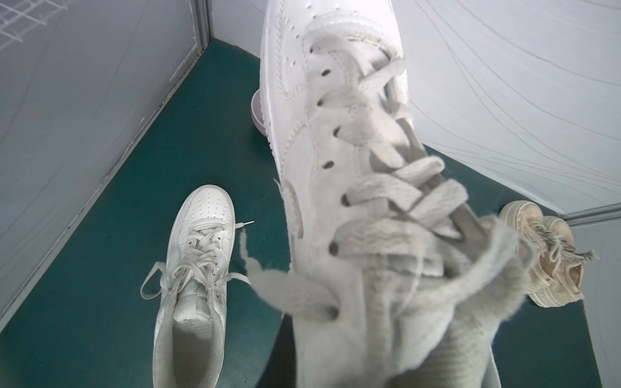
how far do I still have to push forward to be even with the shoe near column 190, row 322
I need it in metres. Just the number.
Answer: 0.099
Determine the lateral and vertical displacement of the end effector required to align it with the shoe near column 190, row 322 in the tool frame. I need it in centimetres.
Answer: 13.8 left; 15.5 down
